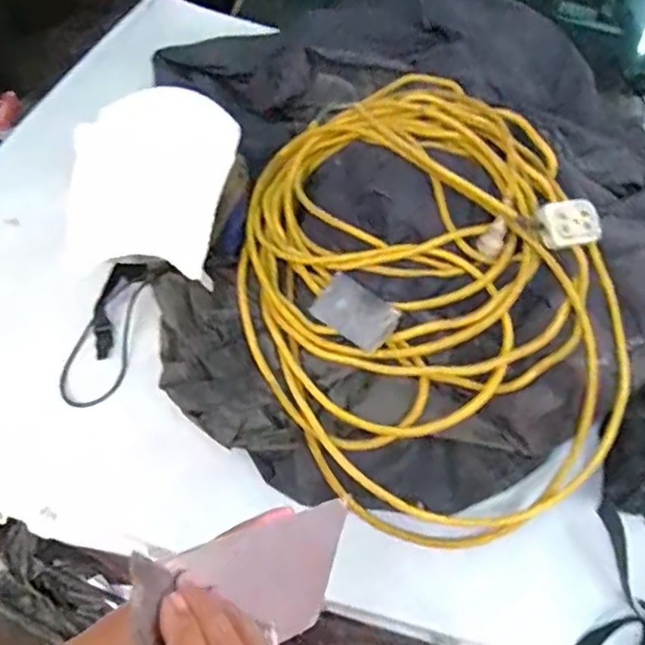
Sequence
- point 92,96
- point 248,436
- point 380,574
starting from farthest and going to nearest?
point 92,96
point 380,574
point 248,436

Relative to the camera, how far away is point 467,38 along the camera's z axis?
43.92 inches

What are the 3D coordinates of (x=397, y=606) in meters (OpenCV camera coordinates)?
(0.101, 0.384, 0.811)

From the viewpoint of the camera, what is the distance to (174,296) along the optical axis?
89.5 cm

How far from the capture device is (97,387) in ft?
2.778

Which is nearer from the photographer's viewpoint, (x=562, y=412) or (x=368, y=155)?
(x=562, y=412)

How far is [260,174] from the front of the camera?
965mm

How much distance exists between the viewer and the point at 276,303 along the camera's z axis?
2.859 feet

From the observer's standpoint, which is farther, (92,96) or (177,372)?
(92,96)

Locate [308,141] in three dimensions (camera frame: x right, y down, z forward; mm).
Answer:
(-22, -283, 941)

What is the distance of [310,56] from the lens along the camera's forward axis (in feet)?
3.450

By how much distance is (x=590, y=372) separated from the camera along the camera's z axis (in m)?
0.782

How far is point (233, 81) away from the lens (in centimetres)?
119.0

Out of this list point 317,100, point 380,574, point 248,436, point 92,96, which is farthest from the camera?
point 92,96

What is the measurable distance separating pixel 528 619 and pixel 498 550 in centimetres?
8.6

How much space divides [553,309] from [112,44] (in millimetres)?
1144

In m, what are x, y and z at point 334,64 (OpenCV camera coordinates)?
(0.022, -0.456, 1.062)

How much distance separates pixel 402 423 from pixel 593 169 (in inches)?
19.80

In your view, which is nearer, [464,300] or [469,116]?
[464,300]

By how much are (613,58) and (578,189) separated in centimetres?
67.3

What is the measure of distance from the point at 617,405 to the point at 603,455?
7.4 cm

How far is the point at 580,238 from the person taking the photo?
78.9cm

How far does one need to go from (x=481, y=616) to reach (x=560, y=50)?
1021 mm
